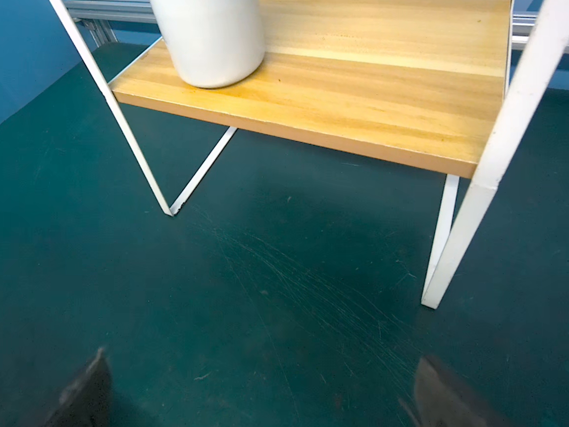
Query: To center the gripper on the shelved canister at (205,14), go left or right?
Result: left
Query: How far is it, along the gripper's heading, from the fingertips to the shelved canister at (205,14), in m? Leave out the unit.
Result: 0.188
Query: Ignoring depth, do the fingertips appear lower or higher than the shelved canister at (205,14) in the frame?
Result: lower
